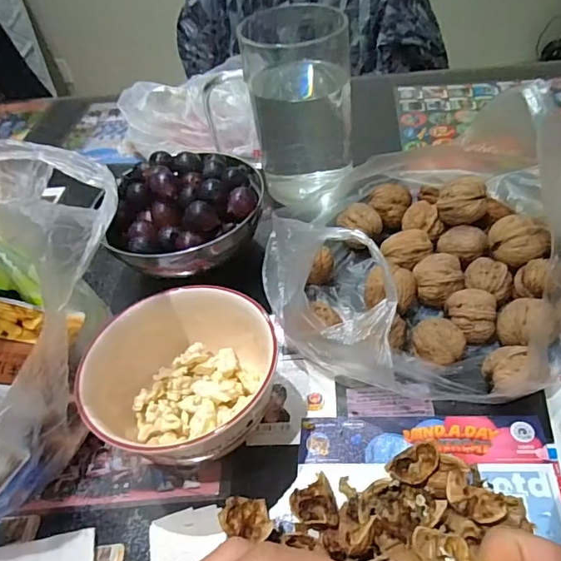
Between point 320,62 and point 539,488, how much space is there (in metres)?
0.373

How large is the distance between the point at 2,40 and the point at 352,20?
2.237 feet

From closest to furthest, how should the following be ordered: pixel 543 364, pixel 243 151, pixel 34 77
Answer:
pixel 543 364 < pixel 243 151 < pixel 34 77

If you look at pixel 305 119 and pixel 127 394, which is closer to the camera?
pixel 127 394

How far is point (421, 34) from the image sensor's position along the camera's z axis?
1065mm

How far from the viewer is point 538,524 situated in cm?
24.2

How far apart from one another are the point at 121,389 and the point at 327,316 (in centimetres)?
14.3

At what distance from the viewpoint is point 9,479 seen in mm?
245

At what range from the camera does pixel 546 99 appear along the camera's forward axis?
0.866 ft

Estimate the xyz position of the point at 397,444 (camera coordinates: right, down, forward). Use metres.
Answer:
(0.074, 0.105, 0.288)

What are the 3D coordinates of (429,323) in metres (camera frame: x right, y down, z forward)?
(0.100, 0.029, 0.310)

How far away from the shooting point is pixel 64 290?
0.252m

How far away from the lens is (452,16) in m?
1.839

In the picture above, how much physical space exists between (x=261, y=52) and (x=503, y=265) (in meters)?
0.265

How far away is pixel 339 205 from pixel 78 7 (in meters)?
1.719

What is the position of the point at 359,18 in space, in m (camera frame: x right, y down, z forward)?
(0.175, -0.558, 1.054)

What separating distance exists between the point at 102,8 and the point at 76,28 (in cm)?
11.3

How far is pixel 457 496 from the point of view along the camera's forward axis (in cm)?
23.3

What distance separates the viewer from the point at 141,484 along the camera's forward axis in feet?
0.977

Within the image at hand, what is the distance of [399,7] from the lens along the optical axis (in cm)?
103.3

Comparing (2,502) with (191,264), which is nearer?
(2,502)

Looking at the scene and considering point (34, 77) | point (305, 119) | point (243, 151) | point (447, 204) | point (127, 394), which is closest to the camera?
point (127, 394)

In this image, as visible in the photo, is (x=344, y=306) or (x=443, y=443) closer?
(x=443, y=443)
